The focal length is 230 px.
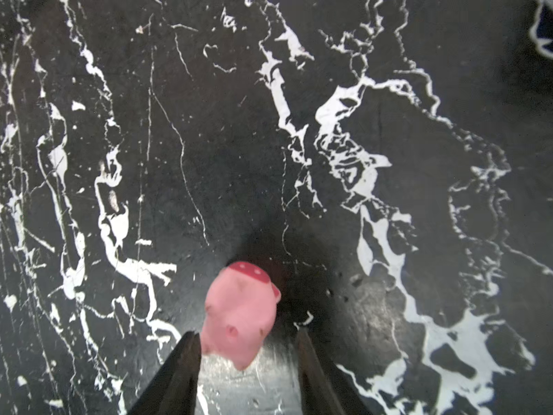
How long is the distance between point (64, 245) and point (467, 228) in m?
0.224

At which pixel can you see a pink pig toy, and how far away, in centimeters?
(238,315), 9.3 centimeters

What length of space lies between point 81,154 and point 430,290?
8.21 inches

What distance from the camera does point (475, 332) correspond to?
11.3 cm

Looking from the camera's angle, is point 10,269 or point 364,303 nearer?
point 364,303

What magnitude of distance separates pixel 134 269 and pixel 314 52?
15.1cm

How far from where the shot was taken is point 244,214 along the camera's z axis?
124 millimetres

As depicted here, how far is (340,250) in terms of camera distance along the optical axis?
0.389 feet

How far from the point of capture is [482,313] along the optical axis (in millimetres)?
113

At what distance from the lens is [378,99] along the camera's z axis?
11.9 centimetres

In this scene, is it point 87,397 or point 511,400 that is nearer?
point 511,400

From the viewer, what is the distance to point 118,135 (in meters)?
0.133

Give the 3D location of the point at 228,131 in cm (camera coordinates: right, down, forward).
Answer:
(-2.7, -3.9, 12.6)

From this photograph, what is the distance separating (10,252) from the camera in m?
0.140

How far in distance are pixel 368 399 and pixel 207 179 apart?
0.428 feet

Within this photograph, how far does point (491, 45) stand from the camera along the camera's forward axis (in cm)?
11.5

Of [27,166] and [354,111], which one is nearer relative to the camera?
[354,111]

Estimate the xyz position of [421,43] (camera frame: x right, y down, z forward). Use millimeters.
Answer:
(66, -71, 118)
